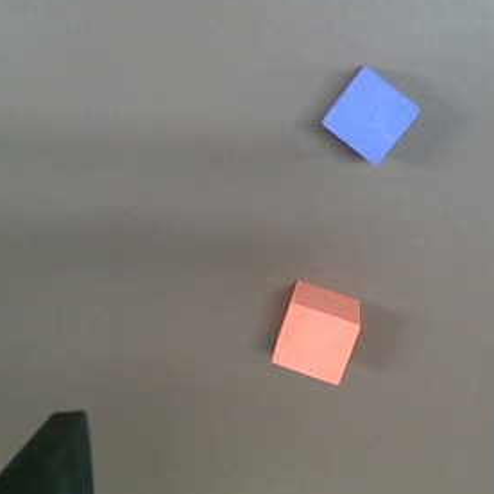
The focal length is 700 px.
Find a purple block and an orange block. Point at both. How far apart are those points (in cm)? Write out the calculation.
Purple block: at (371, 113), depth ≈ 56.8 cm
Orange block: at (324, 319), depth ≈ 59.9 cm
Offset in the image plane ≈ 18.0 cm
Depth offset = 59.9 - 56.8 = 3.1 cm
Total distance = sqrt(offset in the image plane^2 + depth offset^2) = sqrt(18.0^2 + 3.1^2) = 18.3 cm
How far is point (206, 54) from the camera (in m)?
0.617
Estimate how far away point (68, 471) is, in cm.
13.8
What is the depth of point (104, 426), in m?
0.685
